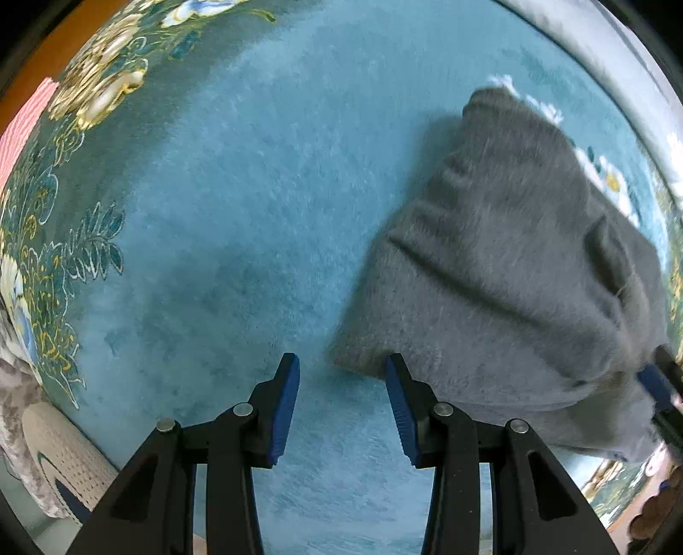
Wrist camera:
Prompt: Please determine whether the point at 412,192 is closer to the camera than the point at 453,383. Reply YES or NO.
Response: NO

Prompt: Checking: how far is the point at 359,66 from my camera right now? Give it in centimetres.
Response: Roughly 13.2 cm.

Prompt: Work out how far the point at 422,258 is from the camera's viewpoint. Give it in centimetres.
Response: Roughly 11.6 cm from the viewpoint.

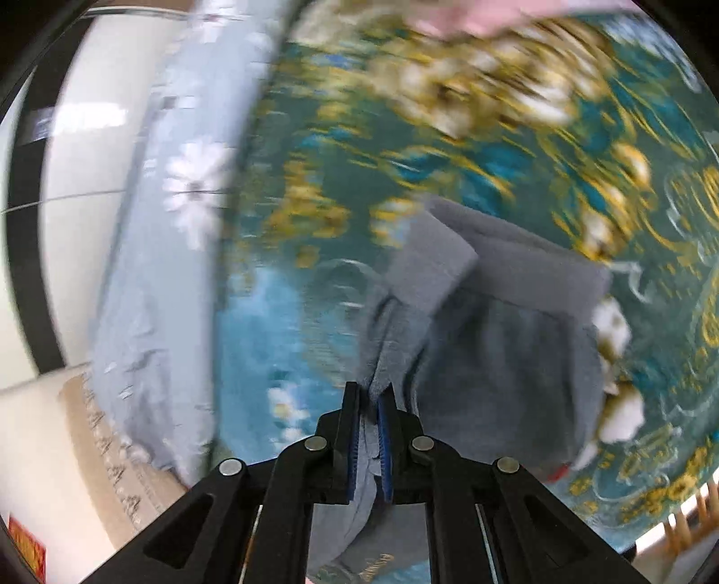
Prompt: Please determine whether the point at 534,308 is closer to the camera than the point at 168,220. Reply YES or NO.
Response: YES

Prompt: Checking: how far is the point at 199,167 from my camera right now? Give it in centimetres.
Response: Roughly 32.6 cm.

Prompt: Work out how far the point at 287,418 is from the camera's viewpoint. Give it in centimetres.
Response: Roughly 39.0 cm from the viewpoint.

